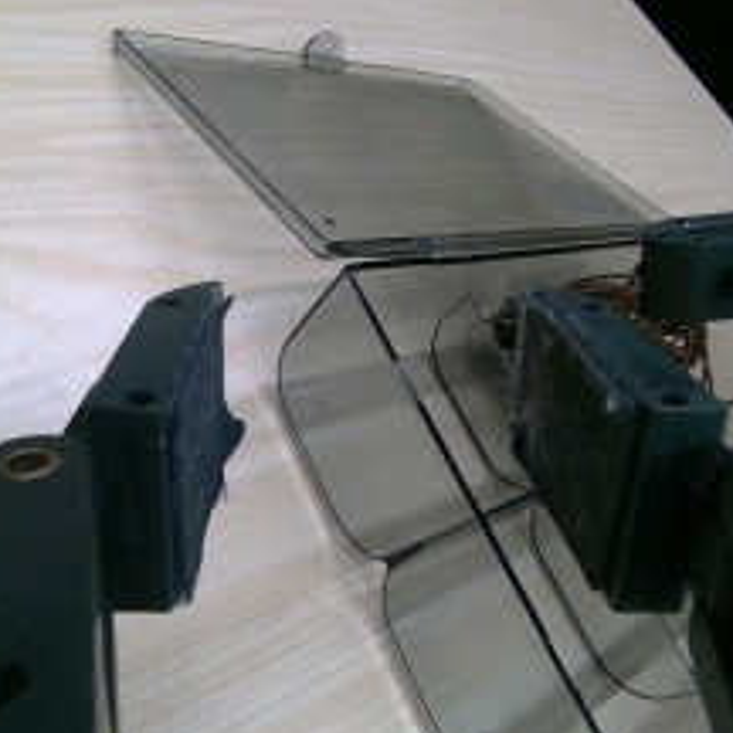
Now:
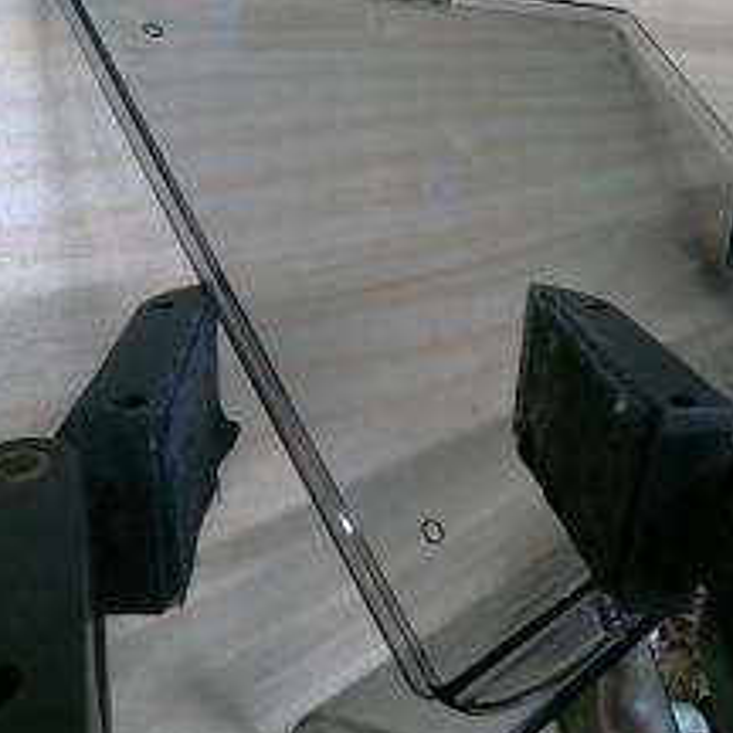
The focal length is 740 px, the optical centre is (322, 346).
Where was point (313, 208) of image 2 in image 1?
[270, 158]
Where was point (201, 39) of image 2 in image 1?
[199, 82]
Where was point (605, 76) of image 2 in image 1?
[462, 114]
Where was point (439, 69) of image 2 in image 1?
[341, 103]
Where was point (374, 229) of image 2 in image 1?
[309, 172]
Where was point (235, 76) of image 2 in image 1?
[219, 98]
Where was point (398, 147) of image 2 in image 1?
[320, 137]
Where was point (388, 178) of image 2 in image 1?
[315, 150]
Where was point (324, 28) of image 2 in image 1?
[267, 81]
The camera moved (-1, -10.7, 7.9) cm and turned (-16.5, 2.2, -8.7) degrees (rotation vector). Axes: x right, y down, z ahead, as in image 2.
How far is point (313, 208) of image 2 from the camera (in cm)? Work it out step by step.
Match in image 1: (270, 158)
Lens distortion: small
With the camera's turn undone = (270, 158) rotated by (16.5, -2.2, 8.7) degrees = (283, -104)
Disparity in y = -104 - 208 = -312 px
Pixels from centre = -104 - 346 = -450 px
Depth = (focal length · move down - pixels from centre · move ahead) / disparity = (740 · (-10.7) - (-450) · 7.9) / (-312) = (-7918 - (-3555)) / (-312) = -4363 / (-312) = 14.0 cm
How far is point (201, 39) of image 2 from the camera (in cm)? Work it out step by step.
Match in image 1: (199, 82)
Lens distortion: small
With the camera's turn undone = (199, 82) rotated by (16.5, -2.2, 8.7) degrees = (213, -219)
Disparity in y = -219 - 39 = -258 px
Pixels from centre = -219 - 346 = -565 px
Depth = (focal length · move down - pixels from centre · move ahead) / disparity = (740 · (-10.7) - (-565) · 7.9) / (-258) = (-7918 - (-4463.5)) / (-258) = -3454.5 / (-258) = 13.4 cm
